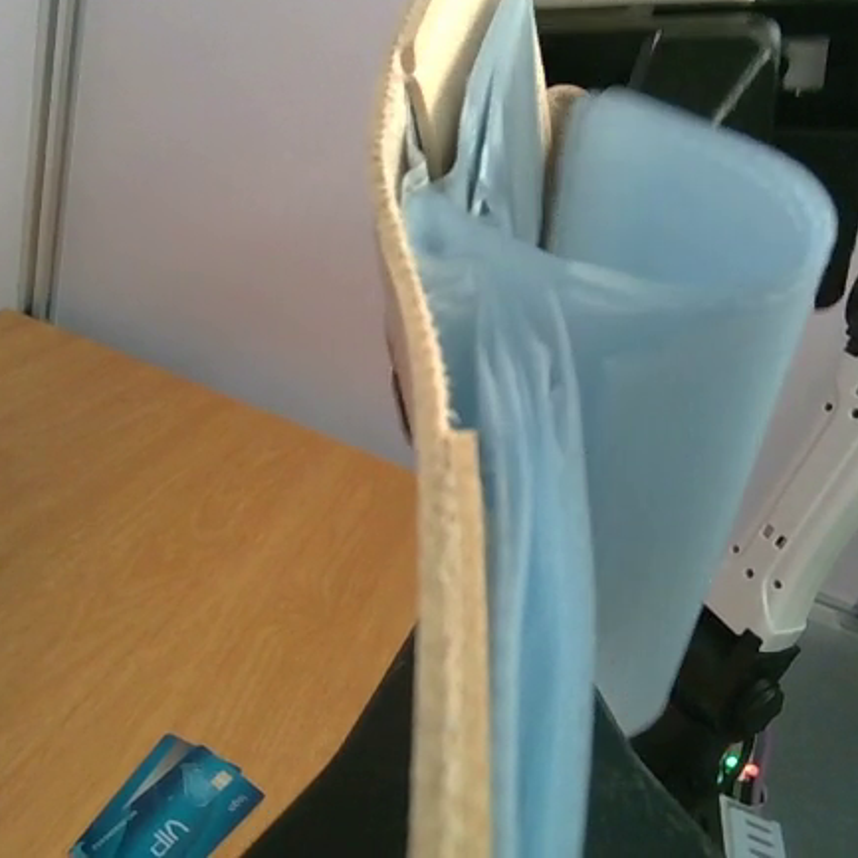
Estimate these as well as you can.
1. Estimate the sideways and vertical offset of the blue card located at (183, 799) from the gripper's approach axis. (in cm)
The gripper should go 17.6cm left and 33.8cm down.
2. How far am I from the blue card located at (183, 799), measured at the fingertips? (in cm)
About 43.8cm straight-line.
